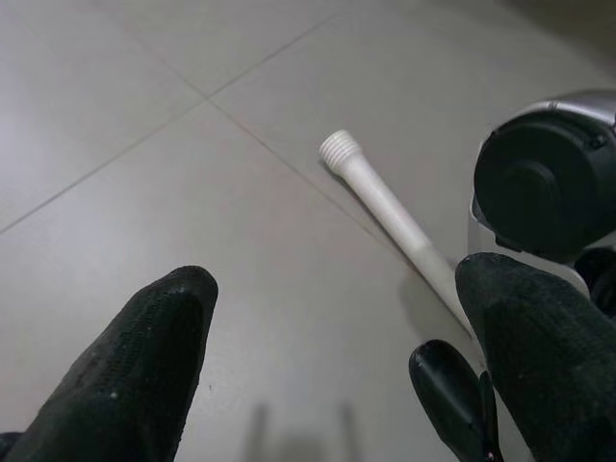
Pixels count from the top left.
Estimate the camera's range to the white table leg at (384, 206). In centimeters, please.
Around 56.3 cm
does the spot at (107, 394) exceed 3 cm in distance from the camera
Yes
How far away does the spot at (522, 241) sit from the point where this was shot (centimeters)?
Around 26.5 cm
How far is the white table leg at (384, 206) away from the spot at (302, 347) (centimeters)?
Around 22.6 cm
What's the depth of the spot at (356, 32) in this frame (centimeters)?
Around 78.1 cm
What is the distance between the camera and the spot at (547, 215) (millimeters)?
Around 245 mm
